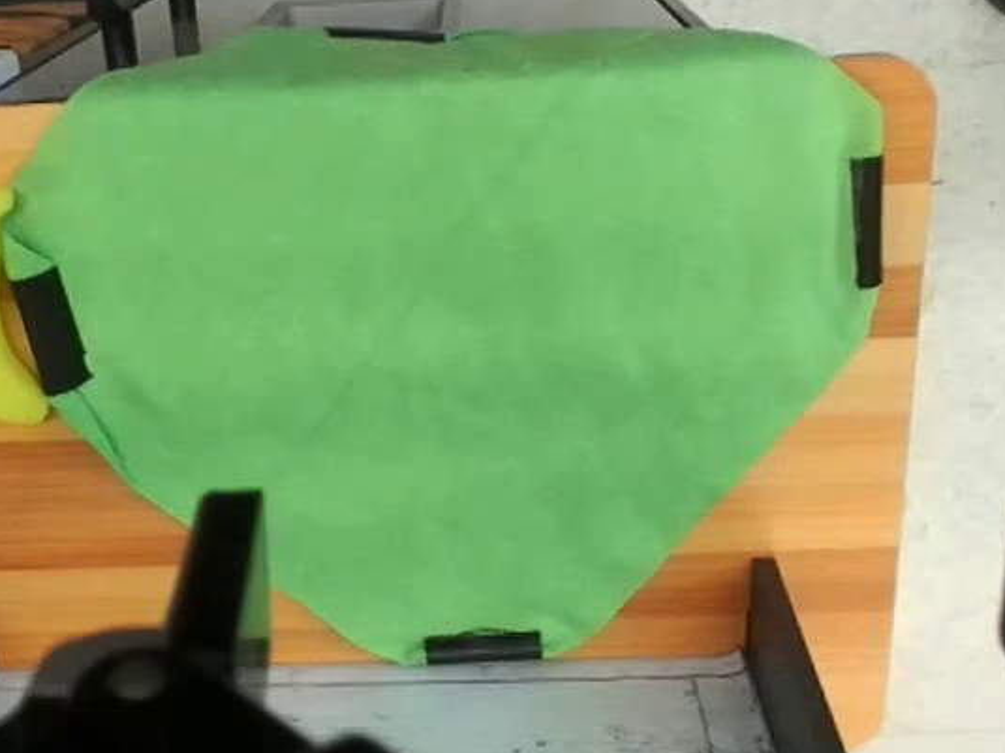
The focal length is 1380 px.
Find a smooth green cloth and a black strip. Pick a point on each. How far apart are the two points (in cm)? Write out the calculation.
Smooth green cloth: pixel (459, 265), depth ≈ 53.9 cm
Black strip: pixel (42, 299), depth ≈ 53.9 cm
Difference across the image ≈ 16.4 cm
Depth difference = 53.9 - 53.9 = 0.0 cm
Total distance = √(difference across the image² + depth difference²) = √(16.4² + 0.0²) = 16.4 cm
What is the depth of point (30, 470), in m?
0.573
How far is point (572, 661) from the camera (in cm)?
61.4
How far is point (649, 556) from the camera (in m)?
0.596
